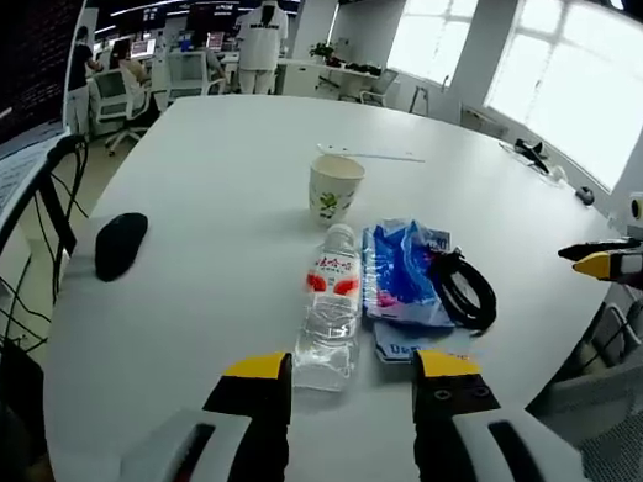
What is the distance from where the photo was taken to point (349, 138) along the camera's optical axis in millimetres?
650

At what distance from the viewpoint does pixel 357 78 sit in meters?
3.193

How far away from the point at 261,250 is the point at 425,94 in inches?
131.90

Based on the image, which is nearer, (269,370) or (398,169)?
(269,370)

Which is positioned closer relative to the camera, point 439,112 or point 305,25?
point 439,112

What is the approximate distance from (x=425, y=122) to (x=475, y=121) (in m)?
1.474

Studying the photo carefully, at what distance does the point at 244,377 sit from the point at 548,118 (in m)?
2.959

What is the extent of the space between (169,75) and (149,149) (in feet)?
7.509

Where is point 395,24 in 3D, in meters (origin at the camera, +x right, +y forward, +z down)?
(1.203, 3.389, -3.994)

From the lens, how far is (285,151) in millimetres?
528

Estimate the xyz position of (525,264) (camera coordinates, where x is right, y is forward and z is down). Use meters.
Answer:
(0.373, 0.372, 0.045)

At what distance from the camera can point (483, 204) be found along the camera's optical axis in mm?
518

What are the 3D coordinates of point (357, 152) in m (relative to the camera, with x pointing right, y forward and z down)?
(0.081, 0.584, -0.209)

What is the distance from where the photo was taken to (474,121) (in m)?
1.992

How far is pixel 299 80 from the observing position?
9.066 feet

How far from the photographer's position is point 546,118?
162.4 cm

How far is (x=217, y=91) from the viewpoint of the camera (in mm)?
2170

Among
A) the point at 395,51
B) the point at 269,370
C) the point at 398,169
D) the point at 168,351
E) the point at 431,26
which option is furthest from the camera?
the point at 395,51

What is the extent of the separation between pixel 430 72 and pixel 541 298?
397.4cm

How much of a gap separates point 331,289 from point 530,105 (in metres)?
2.979

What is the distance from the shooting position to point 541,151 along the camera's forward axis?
1.196 metres

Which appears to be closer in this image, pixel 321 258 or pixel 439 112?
pixel 321 258

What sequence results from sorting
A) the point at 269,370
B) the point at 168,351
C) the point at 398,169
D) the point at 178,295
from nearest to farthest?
the point at 269,370 < the point at 168,351 < the point at 178,295 < the point at 398,169
